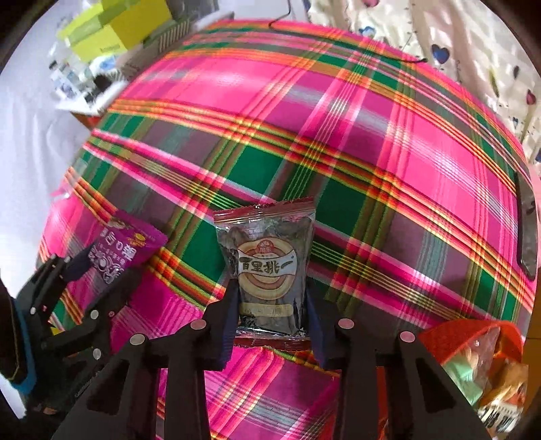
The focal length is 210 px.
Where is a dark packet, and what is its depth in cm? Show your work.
Pixel: (265, 242)
Endpoints: (263, 204), (281, 339)
Size in the image = √((281 - 263)² + (339 - 204)²) = 136 px
True size ≈ 7.8 cm
Distance = focal length · true size / size in the image = 210 · 7.8 / 136 = 12.0 cm
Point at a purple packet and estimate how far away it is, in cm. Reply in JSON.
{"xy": [126, 242], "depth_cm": 12.9}
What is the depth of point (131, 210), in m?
0.172
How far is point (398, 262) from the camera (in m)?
0.137
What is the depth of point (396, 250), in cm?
14.0
